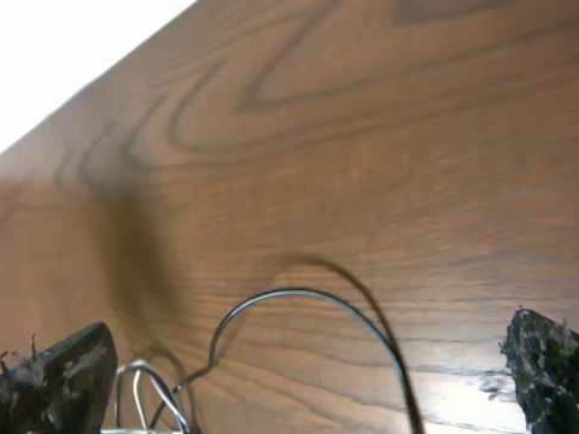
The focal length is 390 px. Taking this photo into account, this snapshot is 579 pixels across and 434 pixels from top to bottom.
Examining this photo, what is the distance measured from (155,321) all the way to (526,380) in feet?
1.29

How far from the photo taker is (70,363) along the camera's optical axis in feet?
0.26

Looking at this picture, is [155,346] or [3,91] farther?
[3,91]

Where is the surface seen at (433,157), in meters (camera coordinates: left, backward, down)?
(-0.082, -0.219, -0.034)

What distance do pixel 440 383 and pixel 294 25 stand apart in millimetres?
253

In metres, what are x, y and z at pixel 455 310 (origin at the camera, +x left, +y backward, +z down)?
(-0.093, -0.216, 0.052)

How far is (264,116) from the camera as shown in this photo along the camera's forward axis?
300mm

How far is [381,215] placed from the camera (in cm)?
24.2

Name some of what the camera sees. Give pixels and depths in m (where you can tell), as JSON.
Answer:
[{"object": "coil", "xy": [147, 385], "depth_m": 0.435}, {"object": "black cable", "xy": [303, 292]}]

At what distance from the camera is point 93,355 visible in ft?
0.29

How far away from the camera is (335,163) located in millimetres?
261

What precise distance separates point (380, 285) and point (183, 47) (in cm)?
27.7

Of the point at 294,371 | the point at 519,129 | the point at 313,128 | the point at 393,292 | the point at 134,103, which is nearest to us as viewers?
the point at 519,129

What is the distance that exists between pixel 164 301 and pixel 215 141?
0.581ft

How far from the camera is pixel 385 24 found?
0.23 metres

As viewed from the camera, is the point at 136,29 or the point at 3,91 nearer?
the point at 136,29

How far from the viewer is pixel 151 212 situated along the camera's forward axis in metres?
0.41

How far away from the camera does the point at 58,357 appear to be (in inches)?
3.04
